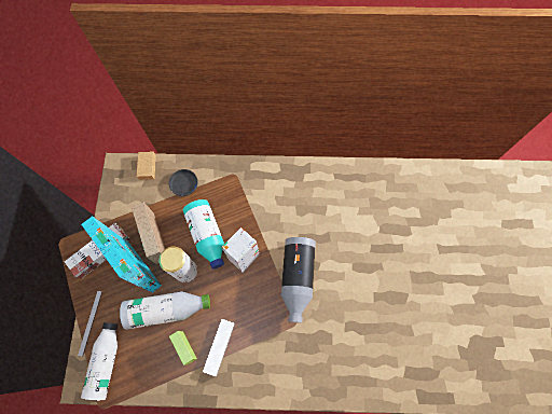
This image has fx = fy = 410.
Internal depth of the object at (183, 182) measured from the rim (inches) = 0.4
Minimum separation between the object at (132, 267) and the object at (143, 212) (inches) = 0.8
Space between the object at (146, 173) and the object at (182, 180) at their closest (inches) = 1.6
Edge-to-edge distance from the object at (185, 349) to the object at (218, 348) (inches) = 0.9
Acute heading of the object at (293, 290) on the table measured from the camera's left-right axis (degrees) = 85
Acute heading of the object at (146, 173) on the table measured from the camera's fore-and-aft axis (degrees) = 1
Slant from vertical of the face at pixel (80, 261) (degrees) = 89
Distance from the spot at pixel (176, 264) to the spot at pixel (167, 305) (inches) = 4.2
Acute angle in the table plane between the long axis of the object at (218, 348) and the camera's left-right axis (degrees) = 72
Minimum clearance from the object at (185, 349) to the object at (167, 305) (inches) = 0.9
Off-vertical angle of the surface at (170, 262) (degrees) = 90
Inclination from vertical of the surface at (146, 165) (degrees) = 89
